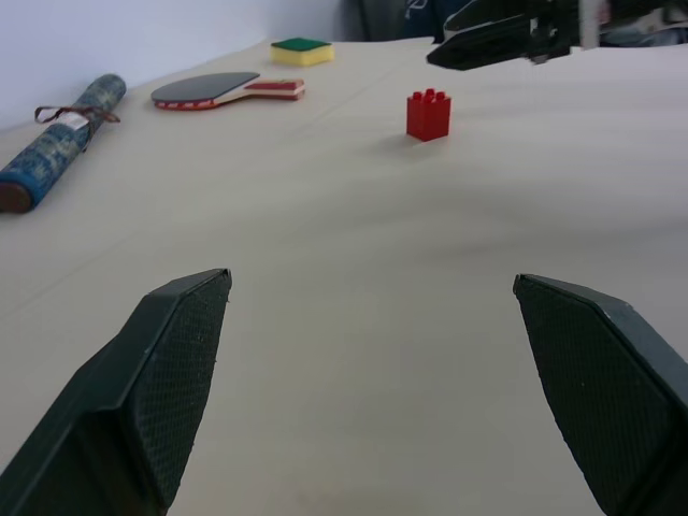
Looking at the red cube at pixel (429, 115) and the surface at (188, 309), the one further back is the red cube at pixel (429, 115).
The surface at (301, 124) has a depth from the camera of 0.487 metres.
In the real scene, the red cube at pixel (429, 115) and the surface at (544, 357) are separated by 0.356 metres, point to point.
